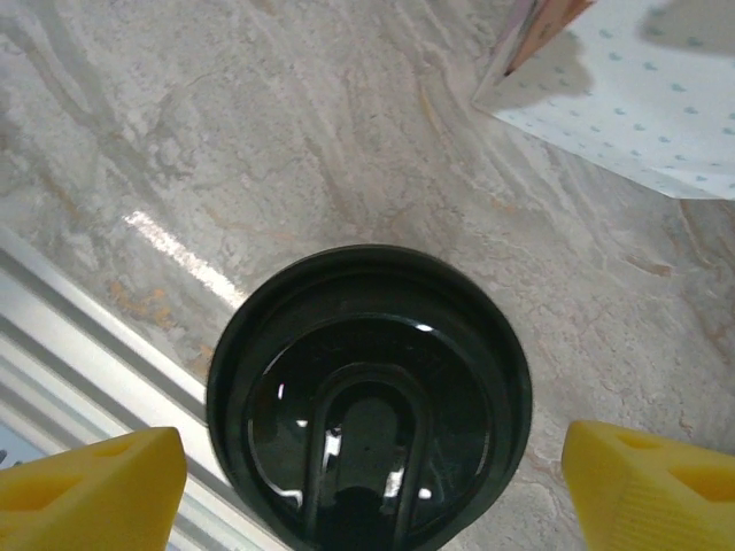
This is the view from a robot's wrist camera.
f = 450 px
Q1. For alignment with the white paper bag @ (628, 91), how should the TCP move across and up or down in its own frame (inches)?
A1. Right by 2.9 inches and up by 2.6 inches.

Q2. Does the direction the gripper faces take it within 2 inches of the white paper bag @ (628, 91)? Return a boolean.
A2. False

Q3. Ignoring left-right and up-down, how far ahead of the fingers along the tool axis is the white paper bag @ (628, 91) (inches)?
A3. Approx. 2.6 inches.

